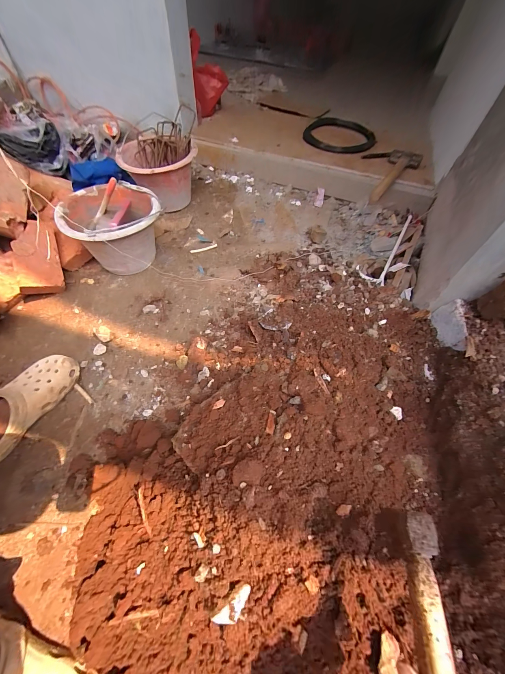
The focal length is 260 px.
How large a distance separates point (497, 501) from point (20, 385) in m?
0.826

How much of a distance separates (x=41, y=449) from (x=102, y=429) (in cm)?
11.4

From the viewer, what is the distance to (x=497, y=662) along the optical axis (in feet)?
0.947

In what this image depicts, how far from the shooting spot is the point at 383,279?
749mm

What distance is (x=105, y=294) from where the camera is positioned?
2.400 ft

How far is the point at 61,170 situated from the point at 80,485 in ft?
3.231

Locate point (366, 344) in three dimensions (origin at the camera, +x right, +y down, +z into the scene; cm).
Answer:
(23.7, 1.6, 54.4)

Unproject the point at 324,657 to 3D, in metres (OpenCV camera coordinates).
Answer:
(0.082, 0.364, 0.297)

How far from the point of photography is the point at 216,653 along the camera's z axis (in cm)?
29.9

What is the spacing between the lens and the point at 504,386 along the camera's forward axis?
0.427 metres

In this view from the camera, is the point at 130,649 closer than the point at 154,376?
Yes

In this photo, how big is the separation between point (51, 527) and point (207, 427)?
1.046 ft

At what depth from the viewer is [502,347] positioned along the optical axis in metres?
0.453

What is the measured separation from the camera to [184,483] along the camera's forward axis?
405mm

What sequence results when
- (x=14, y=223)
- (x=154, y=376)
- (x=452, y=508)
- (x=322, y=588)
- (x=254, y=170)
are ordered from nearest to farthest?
(x=322, y=588) < (x=452, y=508) < (x=154, y=376) < (x=14, y=223) < (x=254, y=170)

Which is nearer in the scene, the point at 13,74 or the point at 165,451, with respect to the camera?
the point at 165,451

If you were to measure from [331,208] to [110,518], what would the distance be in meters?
1.036

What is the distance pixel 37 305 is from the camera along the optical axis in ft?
2.275

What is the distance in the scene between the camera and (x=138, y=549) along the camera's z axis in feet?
1.196

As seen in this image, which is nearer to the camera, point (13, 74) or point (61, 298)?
point (61, 298)

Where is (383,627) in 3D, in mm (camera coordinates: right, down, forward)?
(158, 349, 314)

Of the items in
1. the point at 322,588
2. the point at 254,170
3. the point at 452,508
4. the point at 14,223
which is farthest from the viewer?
the point at 254,170

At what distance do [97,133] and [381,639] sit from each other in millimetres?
1363
